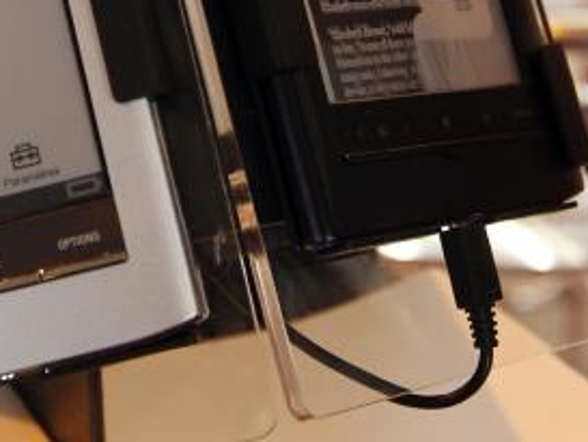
* **the silver device frame depth value:** 53 centimetres
* **depth to the transparent plastic display holder seen at (287, 277):** 56 centimetres
* **the spot at (455, 221) z distance from camera:** 57 centimetres
* **the cable connector plug seen at (474, 279) depth estimate:** 57 centimetres
* **camera depth of the spot at (371, 152):** 55 centimetres
